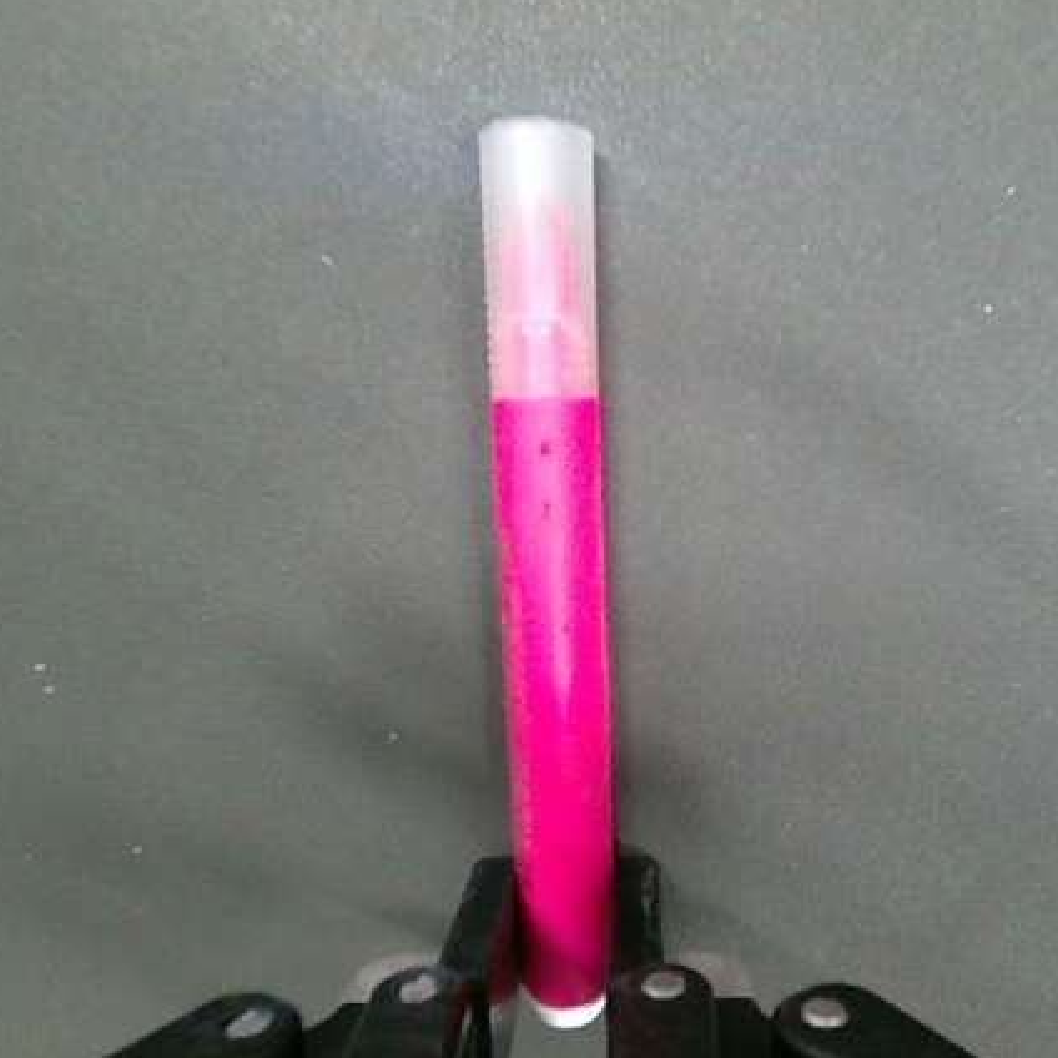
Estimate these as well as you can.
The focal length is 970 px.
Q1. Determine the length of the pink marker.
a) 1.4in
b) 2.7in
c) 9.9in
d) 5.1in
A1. d

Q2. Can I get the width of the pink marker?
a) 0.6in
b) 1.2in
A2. a

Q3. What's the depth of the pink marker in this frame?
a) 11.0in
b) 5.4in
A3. b

